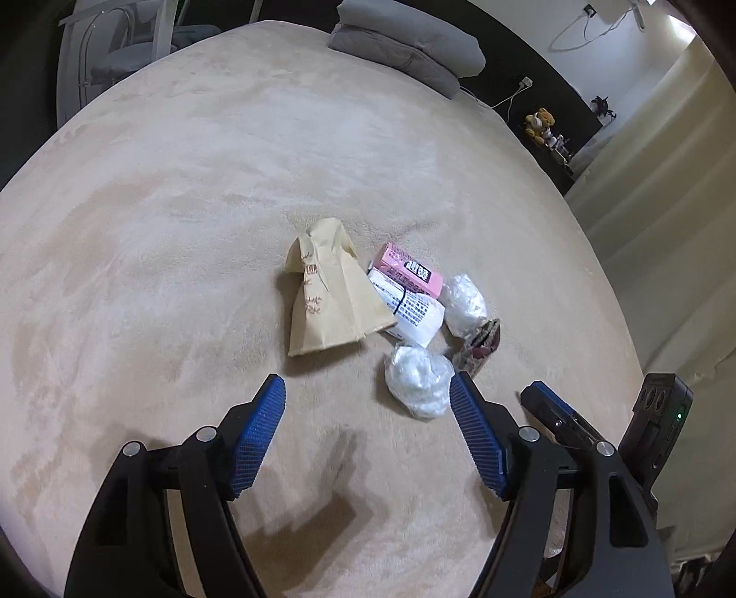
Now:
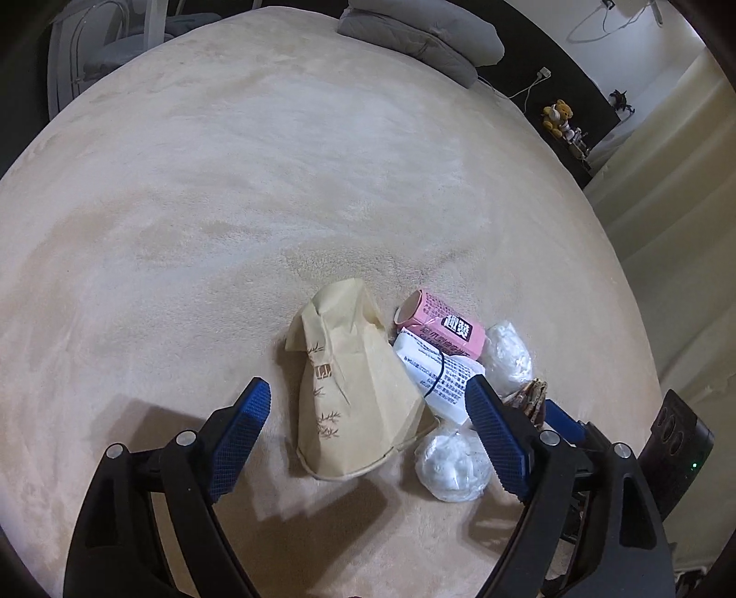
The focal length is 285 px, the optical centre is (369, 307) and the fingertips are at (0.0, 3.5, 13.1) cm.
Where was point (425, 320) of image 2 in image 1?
[391, 262]
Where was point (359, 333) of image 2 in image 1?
[338, 254]
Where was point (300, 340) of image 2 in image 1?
[296, 256]
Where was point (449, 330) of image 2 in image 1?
[410, 272]
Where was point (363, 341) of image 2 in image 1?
[340, 260]
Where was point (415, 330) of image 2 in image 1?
[383, 270]
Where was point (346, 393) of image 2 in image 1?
[327, 285]
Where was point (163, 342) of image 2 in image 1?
[192, 267]
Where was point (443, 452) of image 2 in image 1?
[406, 358]
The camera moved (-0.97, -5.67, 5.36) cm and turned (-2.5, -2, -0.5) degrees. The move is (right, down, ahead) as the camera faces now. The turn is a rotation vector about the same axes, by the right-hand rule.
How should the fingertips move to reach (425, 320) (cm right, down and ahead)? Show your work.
Match in image 1: (391, 262)
Lens distortion: small
With the camera's turn undone = (391, 262) rotated by (2.5, 2, 0.5) degrees = (402, 249)
Parallax in y = 249 − 320 = -71 px
Pixels from centre = 249 − 307 = -58 px
Depth = (focal length × move down − pixels from centre × move ahead) / parallax = (285 × (-5.67) − (-58) × 5.36) / (-71) = (-1615.95 − (-310.88)) / (-71) = -1305.07 / (-71) = 18.4 cm
Right of the camera = (x − centre x) × depth / focal length = (425 − 369) × 18.4 / 285 = 3.6 cm
Down from the camera = (y − centre y) × depth / focal length = (320 − 307) × 18.4 / 285 = 0.8 cm
Offset = (right, down, depth) − fingertips = (3.6, 0.8, 18.4) − (0.0, 3.5, 13.1) = (3.6, -2.7, 5.3) cm
Between the fingers? no
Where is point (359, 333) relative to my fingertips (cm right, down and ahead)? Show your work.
Match in image 1: (338, 254)
Lens distortion: small
With the camera's turn undone = (338, 254) rotated by (2.5, 2, 0.5) degrees = (348, 241)
Parallax in y = 241 − 333 = -92 px
Pixels from centre = 241 − 307 = -66 px
Depth = (focal length × move down − pixels from centre × move ahead) / parallax = (285 × (-5.67) − (-66) × 5.36) / (-92) = (-1615.95 − (-353.76)) / (-92) = -1262.19 / (-92) = 13.7 cm
Right of the camera = (x − centre x) × depth / focal length = (359 − 369) × 13.7 / 285 = -0.5 cm
Down from the camera = (y − centre y) × depth / focal length = (333 − 307) × 13.7 / 285 = 1.2 cm
Offset = (right, down, depth) − fingertips = (-0.5, 1.2, 13.7) − (0.0, 3.5, 13.1) = (-0.5, -2.3, 0.6) cm
Between the fingers? no
